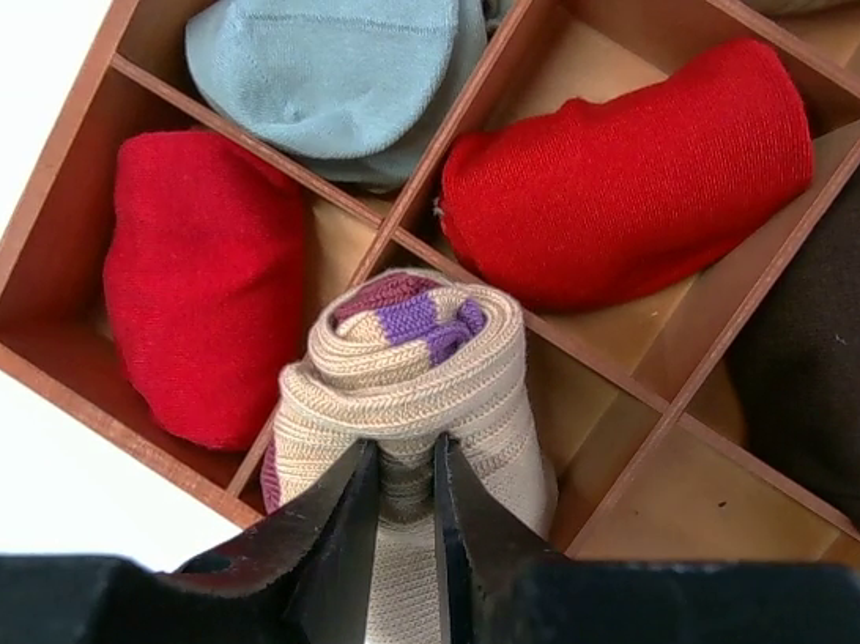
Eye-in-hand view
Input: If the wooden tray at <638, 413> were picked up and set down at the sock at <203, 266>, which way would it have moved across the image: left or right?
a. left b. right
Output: a. left
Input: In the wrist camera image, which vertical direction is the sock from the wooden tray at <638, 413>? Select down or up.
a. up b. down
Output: a. up
